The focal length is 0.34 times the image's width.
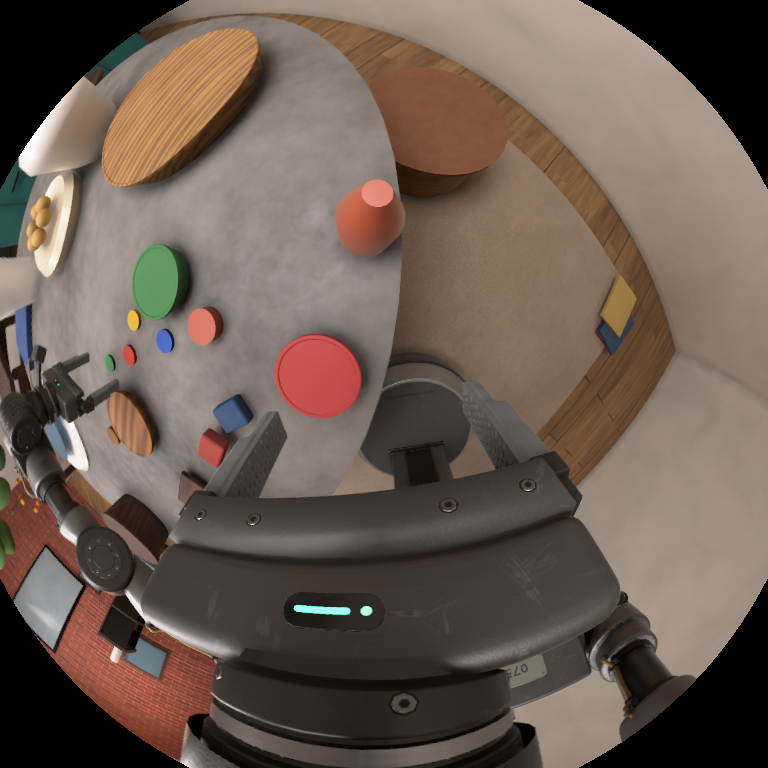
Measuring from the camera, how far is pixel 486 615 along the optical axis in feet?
0.093

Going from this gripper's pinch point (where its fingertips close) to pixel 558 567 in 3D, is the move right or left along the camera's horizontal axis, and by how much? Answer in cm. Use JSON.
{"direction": "right", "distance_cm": 4.1}

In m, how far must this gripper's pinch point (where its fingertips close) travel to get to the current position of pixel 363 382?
0.241

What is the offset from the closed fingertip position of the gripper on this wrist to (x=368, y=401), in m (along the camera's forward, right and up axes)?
(0.254, -0.016, -0.011)

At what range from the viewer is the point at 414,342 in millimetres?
1096

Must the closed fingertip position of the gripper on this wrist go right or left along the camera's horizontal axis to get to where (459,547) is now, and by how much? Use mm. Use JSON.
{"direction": "right", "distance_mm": 24}

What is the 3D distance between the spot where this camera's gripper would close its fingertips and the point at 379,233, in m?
0.161

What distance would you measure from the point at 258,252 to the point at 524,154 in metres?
1.282

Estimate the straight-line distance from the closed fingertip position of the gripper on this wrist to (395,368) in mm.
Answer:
808

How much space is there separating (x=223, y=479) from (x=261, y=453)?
0.099ft

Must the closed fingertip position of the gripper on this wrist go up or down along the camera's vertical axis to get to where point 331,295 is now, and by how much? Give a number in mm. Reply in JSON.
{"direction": "up", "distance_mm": 138}

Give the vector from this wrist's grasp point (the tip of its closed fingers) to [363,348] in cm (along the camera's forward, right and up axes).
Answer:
(21.8, -2.1, 6.7)

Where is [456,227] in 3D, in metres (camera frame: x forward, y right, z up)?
(0.904, 0.298, 0.643)

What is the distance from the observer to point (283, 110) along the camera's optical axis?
0.211m

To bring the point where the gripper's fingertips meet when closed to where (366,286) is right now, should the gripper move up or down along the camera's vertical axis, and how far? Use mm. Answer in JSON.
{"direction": "up", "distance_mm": 149}

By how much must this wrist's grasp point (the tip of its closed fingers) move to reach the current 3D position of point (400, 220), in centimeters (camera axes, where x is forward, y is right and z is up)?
(5.8, 2.4, 17.0)

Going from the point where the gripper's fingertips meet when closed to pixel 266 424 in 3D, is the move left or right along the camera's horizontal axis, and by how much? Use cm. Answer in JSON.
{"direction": "left", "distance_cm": 5.7}

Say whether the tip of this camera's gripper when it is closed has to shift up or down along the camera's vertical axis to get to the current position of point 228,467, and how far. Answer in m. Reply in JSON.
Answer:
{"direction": "down", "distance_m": 0.021}

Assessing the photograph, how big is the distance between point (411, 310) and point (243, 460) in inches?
39.88

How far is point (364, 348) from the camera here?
0.370 m
